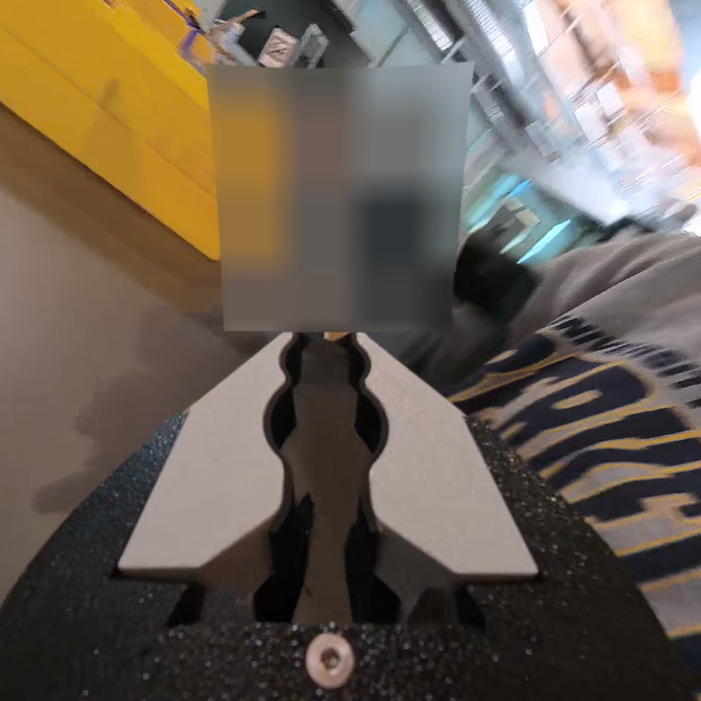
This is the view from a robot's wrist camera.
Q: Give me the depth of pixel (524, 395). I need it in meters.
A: Roughly 0.350 metres.
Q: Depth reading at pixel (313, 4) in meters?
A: Roughly 4.914 metres.
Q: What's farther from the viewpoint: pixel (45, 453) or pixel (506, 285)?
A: Pixel (506, 285).
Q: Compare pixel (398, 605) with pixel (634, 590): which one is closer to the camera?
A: Pixel (634, 590).
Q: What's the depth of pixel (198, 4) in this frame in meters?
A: Roughly 4.899 metres.
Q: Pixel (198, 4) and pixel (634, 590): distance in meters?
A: Roughly 6.519 metres.
